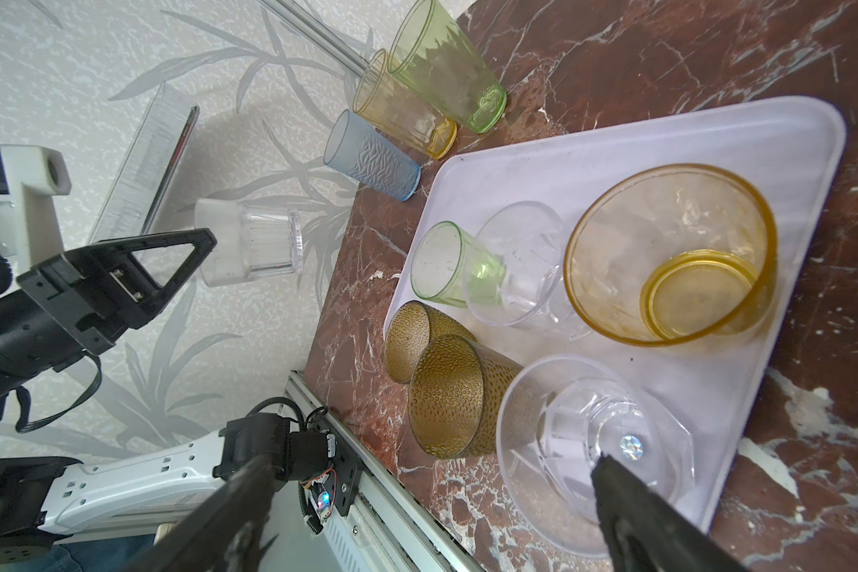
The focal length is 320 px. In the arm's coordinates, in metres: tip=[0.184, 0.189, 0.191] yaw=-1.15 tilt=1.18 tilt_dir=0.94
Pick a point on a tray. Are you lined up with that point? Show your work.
Tray: pixel (776, 139)
Going straight down, the gripper lands at: (654, 468)
Error right in the picture ≈ 0.111 m
Error up in the picture ≈ 0.168 m
Picture right, in the arm's axes = (cos(yaw), sin(yaw)) = (cos(-1.15), sin(-1.15)) = (0.408, -0.913)
Picture up, in the arm's axes = (-sin(yaw), cos(yaw)) = (0.913, 0.408)
Move = error right * picture right + error up * picture up = 0.111 * (0.408, -0.913) + 0.168 * (0.913, 0.408) = (0.199, -0.033) m
Target = tip + move = (0.184, 0.189) + (0.199, -0.033) = (0.383, 0.156) m
Length of the move = sqrt(0.199^2 + (-0.033)^2) = 0.202 m
Lined up (within 0.02 m)? 0.202 >= 0.02, so no
